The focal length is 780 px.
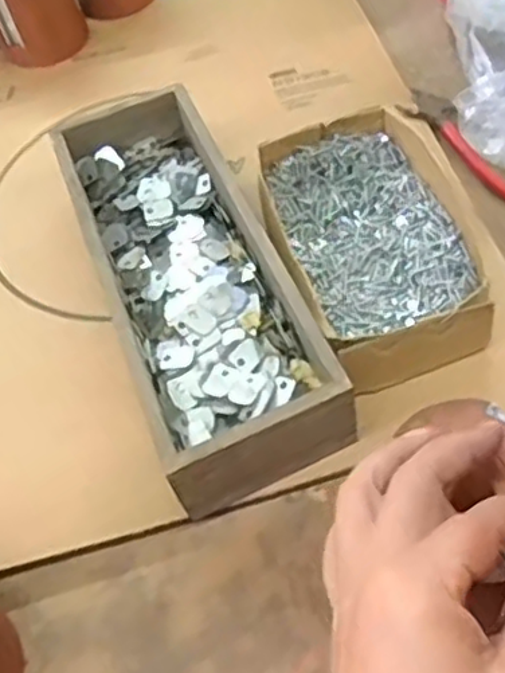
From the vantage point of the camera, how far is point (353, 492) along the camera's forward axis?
29.5 cm

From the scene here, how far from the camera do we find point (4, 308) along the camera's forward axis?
0.533 metres

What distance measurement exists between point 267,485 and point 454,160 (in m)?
0.285

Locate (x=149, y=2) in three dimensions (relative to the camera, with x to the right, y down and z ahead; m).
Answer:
(-0.097, -0.313, 0.705)

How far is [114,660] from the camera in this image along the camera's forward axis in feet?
1.365

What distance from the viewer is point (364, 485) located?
0.966 ft

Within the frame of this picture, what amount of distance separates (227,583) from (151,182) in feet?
0.883

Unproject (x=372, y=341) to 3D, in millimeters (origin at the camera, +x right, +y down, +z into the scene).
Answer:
(66, 3, 422)

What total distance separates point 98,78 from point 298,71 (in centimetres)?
17.0

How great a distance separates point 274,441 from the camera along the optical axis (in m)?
0.397

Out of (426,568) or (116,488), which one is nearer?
(426,568)

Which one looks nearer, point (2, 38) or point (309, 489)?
point (309, 489)

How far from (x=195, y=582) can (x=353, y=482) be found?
0.163 meters

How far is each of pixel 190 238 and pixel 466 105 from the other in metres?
0.222

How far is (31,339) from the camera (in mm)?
520

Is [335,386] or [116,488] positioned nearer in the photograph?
[335,386]

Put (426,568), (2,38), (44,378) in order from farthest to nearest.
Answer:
(2,38)
(44,378)
(426,568)

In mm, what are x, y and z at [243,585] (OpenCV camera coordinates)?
(-4, 127, 422)

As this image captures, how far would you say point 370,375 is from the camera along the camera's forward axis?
424mm

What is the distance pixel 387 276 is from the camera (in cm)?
46.4

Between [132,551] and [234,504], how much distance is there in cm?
6.3

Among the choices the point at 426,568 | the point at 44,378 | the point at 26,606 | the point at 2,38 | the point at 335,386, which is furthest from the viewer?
the point at 2,38

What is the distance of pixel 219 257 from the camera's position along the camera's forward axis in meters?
0.496
